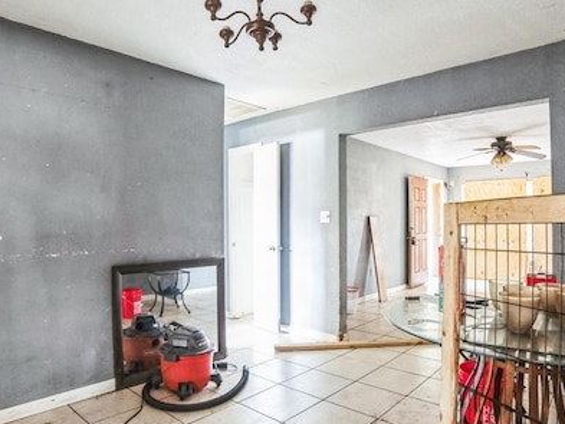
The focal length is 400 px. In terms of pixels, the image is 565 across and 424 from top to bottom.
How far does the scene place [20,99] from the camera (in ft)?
8.97

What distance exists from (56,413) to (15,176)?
5.31 ft

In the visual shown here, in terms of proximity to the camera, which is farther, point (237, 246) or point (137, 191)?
point (237, 246)

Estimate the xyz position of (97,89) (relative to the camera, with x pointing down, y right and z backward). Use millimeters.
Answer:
(-909, -1395, -3106)

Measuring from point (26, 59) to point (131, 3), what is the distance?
0.87 metres

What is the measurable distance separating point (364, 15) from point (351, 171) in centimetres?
361

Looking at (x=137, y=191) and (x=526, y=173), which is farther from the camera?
(x=526, y=173)

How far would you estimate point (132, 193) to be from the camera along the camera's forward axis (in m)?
3.27

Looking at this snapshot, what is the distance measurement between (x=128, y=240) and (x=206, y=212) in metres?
0.79

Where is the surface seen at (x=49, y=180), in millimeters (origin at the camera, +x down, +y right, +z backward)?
(-211, -1614, -2821)

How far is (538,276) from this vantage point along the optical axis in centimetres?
256

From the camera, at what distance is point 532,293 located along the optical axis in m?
1.56

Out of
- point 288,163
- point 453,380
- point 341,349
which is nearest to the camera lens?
point 453,380

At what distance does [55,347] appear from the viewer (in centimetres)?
278

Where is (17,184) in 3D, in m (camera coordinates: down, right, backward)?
(-0.17, -1.74, -2.68)

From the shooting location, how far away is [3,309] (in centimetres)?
258

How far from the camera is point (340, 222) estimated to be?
14.0 ft

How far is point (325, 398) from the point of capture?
9.29ft

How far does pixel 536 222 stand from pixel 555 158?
2257 mm

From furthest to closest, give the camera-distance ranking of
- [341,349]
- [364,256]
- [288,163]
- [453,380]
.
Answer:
[364,256] > [288,163] > [341,349] > [453,380]

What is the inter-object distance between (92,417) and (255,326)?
238 centimetres

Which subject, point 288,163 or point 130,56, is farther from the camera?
point 288,163

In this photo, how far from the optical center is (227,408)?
8.81 ft
